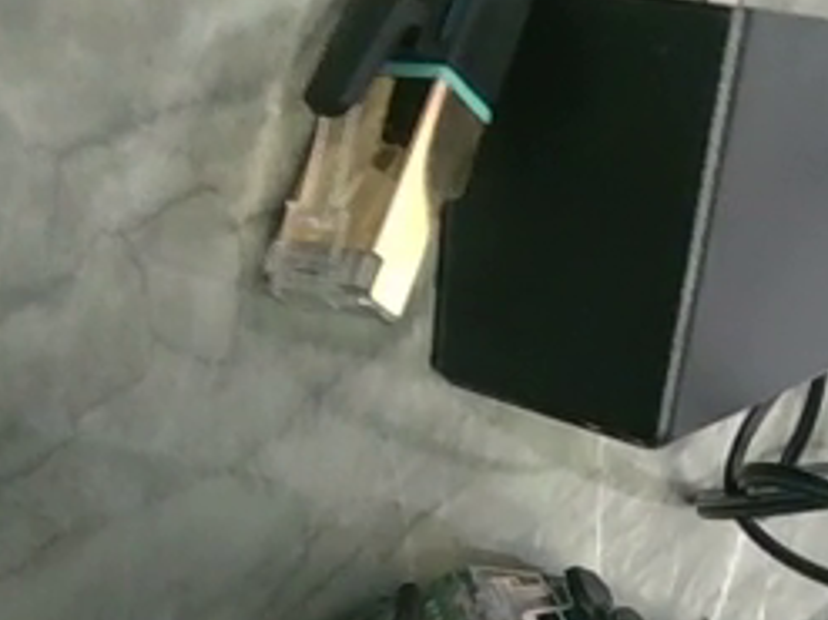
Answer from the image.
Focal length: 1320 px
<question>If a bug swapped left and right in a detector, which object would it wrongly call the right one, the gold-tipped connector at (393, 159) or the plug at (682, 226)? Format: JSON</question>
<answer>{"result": "the gold-tipped connector"}</answer>
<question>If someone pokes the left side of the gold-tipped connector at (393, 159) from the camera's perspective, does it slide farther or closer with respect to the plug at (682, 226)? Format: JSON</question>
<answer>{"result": "closer"}</answer>
